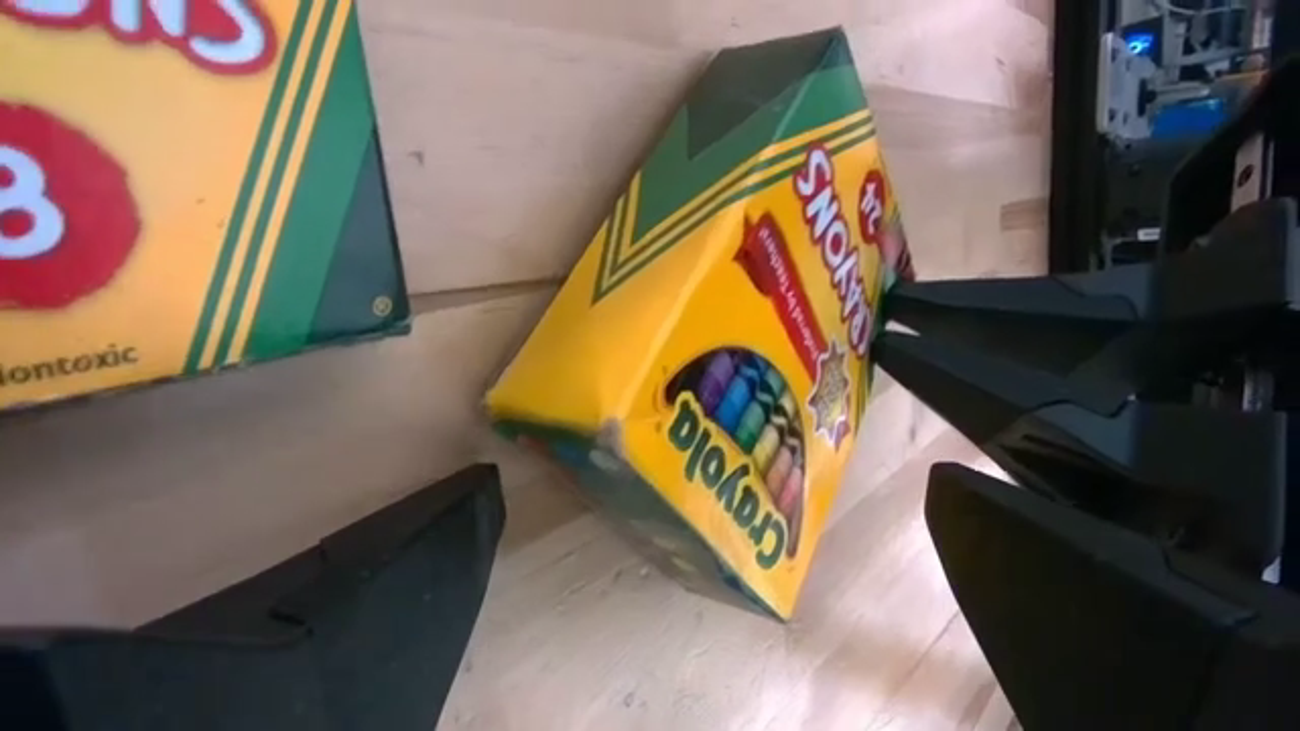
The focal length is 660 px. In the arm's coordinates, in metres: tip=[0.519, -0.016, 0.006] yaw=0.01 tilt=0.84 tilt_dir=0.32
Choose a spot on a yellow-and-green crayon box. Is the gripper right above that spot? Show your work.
Yellow-and-green crayon box: pixel (732, 386)
Spot straight below the gripper: (716, 486)
Gap right in the image ≈ 0.003 m
Gap up in the image ≈ 0.016 m
Image right, in the arm's axes = (cos(yaw), sin(yaw)) = (cos(0.01), sin(0.01)) = (1.000, 0.010)
Image up, in the arm's axes = (-sin(yaw), cos(yaw)) = (-0.010, 1.000)
Move = gap right * image right + gap up * image up = 0.003 * (1.000, 0.010) + 0.016 * (-0.010, 1.000) = (0.003, 0.016) m
New position = tip + move = (0.519, -0.016) + (0.003, 0.016) = (0.522, 0.000) m
Length of the move = sqrt(0.003^2 + 0.016^2) = 0.016 m
Lined up (within 0.02 m)? 0.016 < 0.02, so yes
